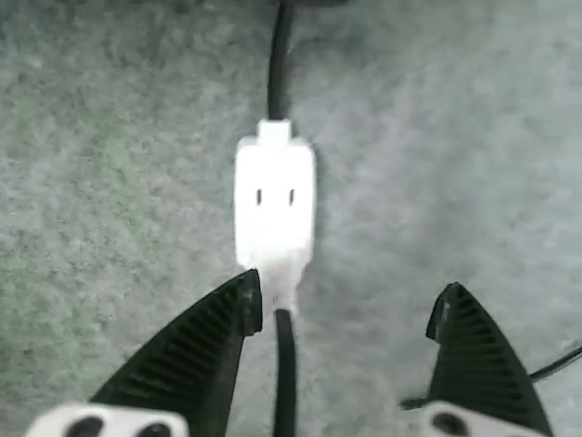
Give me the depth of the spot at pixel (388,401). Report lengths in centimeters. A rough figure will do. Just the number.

23

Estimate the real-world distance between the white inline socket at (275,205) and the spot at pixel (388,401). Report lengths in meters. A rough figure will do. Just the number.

0.14

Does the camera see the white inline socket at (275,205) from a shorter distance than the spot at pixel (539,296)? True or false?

True

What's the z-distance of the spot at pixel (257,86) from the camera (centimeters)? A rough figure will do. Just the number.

15

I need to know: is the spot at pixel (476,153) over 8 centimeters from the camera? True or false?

True

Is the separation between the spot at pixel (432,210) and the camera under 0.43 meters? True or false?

True

